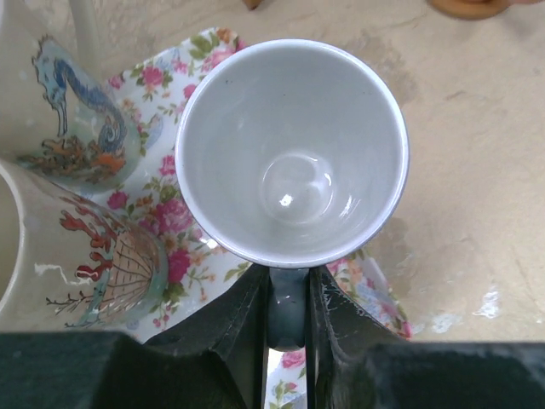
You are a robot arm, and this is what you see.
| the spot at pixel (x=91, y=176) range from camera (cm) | 27.3 |
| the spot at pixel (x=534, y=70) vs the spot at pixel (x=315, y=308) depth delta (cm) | 18.1 |
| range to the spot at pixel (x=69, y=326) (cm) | 18.5 |
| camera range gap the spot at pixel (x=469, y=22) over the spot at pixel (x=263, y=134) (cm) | 15.3 |
